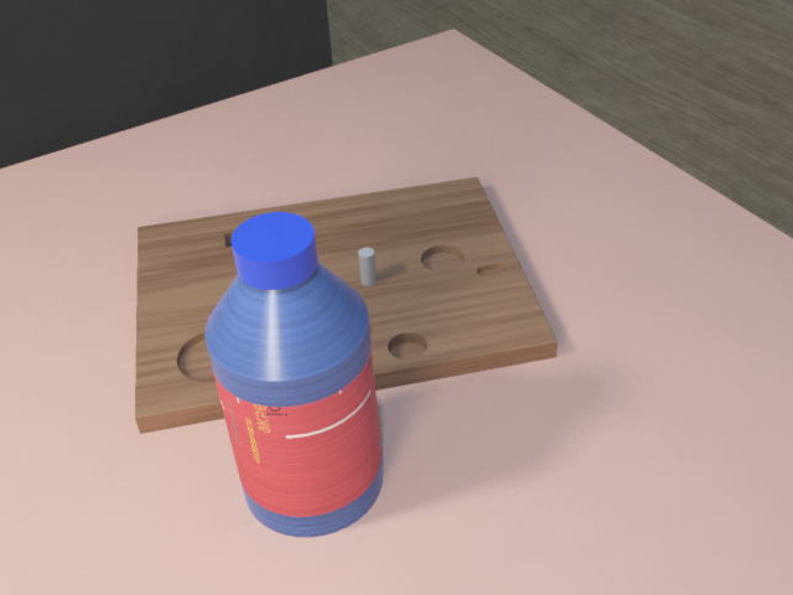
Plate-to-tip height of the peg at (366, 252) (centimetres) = 2.0 centimeters
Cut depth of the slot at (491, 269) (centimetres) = 0.4 centimeters
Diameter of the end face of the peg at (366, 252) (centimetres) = 0.9 centimeters
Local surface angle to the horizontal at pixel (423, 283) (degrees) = 0°
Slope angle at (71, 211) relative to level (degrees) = 0°
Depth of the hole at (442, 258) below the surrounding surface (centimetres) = 0.6 centimeters
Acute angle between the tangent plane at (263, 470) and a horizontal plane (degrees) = 90°
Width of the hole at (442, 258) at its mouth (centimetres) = 2.5 centimeters
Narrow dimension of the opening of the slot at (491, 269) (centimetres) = 0.9 centimeters
